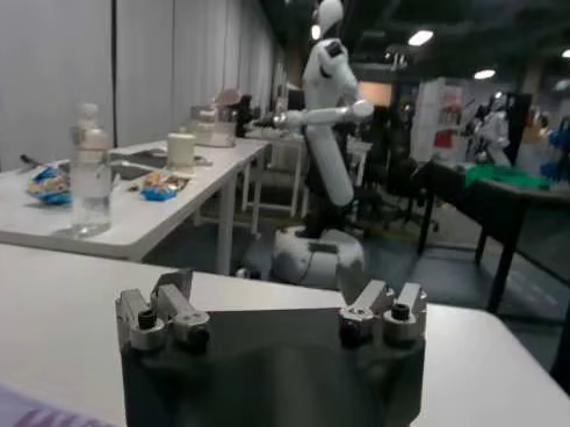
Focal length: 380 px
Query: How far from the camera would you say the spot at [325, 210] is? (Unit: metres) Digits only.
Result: 2.31
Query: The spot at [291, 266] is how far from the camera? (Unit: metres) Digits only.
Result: 2.17
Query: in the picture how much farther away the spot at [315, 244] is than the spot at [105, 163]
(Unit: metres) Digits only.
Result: 1.57
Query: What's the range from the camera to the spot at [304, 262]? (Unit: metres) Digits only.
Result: 2.14
